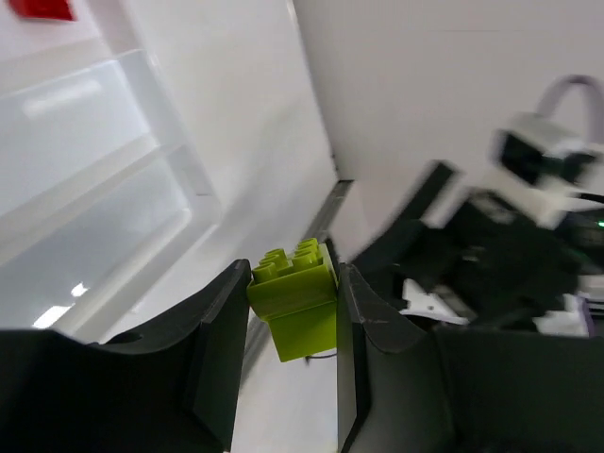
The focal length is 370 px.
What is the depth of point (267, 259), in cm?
15.3
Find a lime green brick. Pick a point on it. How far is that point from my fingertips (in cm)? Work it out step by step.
Where the fingertips would meet: pixel (286, 271), depth ≈ 14.9 cm
Lime green brick: pixel (293, 292), depth ≈ 13.7 cm
Ahead = object depth - fingertip depth = 13.7 - 14.9 = -1.2 cm
Right of the fingertips ≈ 0.3 cm
Down from the fingertips ≈ 0.6 cm
Distance = √(ahead² + right² + down²) = √((-1.2)² + 0.3² + 0.6²) = 1.4 cm
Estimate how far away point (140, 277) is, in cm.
32.5
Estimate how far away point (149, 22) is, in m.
0.343
